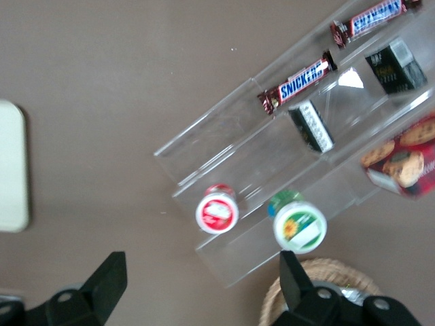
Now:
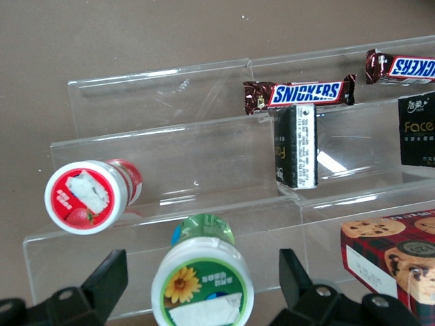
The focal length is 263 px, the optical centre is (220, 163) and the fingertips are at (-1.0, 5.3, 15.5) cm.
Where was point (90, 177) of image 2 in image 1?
[215, 203]
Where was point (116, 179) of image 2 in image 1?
[227, 197]
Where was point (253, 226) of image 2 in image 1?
[309, 183]
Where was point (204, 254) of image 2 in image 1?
[292, 211]
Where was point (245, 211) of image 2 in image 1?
[300, 178]
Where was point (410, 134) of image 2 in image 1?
[382, 75]
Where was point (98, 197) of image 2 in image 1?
[224, 210]
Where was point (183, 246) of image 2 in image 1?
[281, 213]
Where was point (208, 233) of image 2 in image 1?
[288, 201]
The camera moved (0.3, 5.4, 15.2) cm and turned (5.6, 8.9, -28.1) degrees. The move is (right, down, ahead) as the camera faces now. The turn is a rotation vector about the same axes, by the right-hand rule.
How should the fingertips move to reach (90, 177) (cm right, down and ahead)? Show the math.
In image 1: (215, 203)
Lens distortion: small
With the camera's turn undone = (215, 203) rotated by (-5.6, -8.9, 28.1) degrees = (149, 212)
Disparity in x = 149 − 90 = 59 px
Pixels from centre = 149 − 220 = -71 px
Depth = (focal length × move right − pixels from centre × move ahead) / disparity = (263 × 0.3 − (-71) × 15.2) / 59 = (78.9 − (-1079.2)) / 59 = 1158.1 / 59 = 19.6 cm
Right of the camera = (x − centre x) × depth / focal length = (90 − 220) × 19.6 / 263 = -9.7 cm
Down from the camera = (y − centre y) × depth / focal length = (177 − 163) × 19.6 / 263 = 1.0 cm
Offset = (right, down, depth) − fingertips = (-9.7, 1.0, 19.6) − (-1.0, 5.3, 15.5) = (-8.7, -4.3, 4.1) cm
Between the fingers? no
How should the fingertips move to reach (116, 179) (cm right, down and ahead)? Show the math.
In image 1: (227, 197)
Lens distortion: small
With the camera's turn undone = (227, 197) rotated by (-5.6, -8.9, 28.1) degrees = (164, 212)
Disparity in x = 164 − 116 = 48 px
Pixels from centre = 164 − 220 = -56 px
Depth = (focal length × move right − pixels from centre × move ahead) / disparity = (263 × 0.3 − (-56) × 15.2) / 48 = (78.9 − (-851.2)) / 48 = 930.1 / 48 = 19.4 cm
Right of the camera = (x − centre x) × depth / focal length = (116 − 220) × 19.4 / 263 = -7.7 cm
Down from the camera = (y − centre y) × depth / focal length = (179 − 163) × 19.4 / 263 = 1.2 cm
Offset = (right, down, depth) − fingertips = (-7.7, 1.2, 19.4) − (-1.0, 5.3, 15.5) = (-6.7, -4.1, 3.9) cm
Between the fingers? no
